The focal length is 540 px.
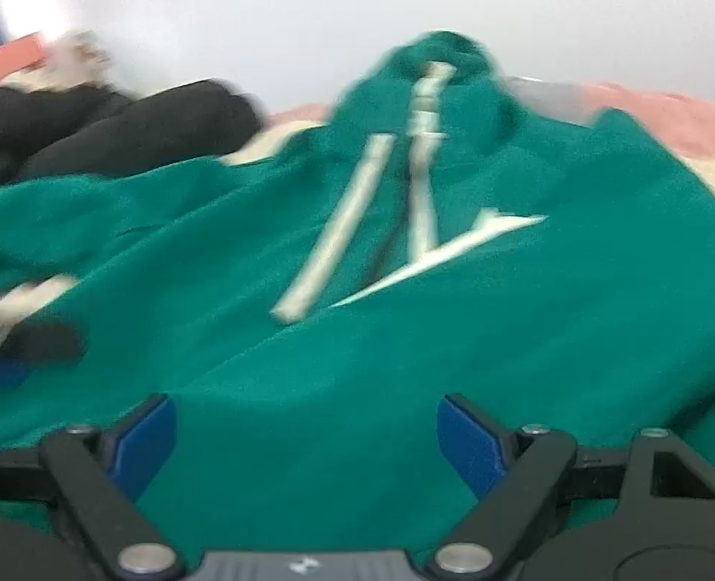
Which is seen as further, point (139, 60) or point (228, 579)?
point (139, 60)

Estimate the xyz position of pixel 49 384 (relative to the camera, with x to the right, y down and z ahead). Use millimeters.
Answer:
(-196, 61, 302)

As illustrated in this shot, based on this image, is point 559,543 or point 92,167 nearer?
point 559,543

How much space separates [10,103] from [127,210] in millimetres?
564

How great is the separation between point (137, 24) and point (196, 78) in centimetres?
33.4

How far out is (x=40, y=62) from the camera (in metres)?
1.666

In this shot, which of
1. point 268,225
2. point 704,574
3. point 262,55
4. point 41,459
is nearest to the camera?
point 704,574

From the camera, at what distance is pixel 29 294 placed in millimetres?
434

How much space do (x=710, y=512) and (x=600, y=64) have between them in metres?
1.852

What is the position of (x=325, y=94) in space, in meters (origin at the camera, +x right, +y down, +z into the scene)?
(-0.104, -0.694, 1.819)

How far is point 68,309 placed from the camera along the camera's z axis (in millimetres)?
348

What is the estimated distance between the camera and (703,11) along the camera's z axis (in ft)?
4.434

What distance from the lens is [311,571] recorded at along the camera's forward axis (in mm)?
56

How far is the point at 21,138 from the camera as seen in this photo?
776 millimetres

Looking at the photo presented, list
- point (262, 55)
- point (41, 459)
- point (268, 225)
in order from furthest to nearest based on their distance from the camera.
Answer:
point (262, 55), point (268, 225), point (41, 459)

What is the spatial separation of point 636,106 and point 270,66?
1504 millimetres

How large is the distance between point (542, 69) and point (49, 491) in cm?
184.5

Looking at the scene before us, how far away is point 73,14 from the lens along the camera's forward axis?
1.758 metres

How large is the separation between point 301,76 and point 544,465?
6.237ft

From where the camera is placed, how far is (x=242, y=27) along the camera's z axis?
5.672 ft

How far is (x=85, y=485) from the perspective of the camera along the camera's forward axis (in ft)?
0.228

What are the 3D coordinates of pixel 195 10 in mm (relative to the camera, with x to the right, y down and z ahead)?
(-573, -1025, 1713)

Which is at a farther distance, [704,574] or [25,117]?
[25,117]
